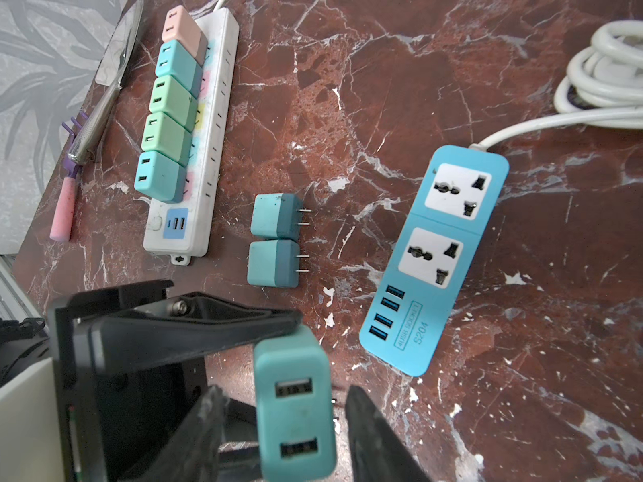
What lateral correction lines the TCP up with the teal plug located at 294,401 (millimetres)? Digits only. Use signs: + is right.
4
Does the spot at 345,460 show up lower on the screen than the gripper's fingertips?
yes
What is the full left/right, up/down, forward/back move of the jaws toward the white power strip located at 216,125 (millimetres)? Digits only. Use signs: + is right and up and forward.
[-82, 59, 294]
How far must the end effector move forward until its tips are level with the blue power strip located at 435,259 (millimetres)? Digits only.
110
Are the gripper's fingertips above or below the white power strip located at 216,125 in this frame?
below
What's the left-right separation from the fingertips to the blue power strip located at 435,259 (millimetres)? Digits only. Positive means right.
111
